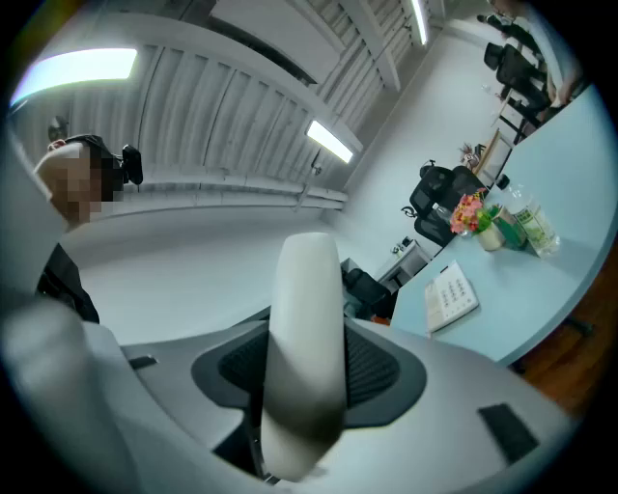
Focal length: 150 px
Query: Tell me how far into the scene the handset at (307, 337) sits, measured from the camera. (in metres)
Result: Approx. 0.08 meters
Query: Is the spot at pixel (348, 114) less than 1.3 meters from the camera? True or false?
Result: False
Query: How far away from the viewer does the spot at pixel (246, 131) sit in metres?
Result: Approx. 1.50 meters
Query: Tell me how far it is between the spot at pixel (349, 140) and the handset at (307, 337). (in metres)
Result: Approx. 3.30 meters
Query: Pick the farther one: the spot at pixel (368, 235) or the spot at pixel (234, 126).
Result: The spot at pixel (368, 235)
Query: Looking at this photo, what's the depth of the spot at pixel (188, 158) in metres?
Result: Approx. 1.24 meters
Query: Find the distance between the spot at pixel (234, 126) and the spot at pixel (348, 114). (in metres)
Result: Approx. 2.23 meters
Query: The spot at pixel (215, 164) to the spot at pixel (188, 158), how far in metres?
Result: Approx. 0.35 meters
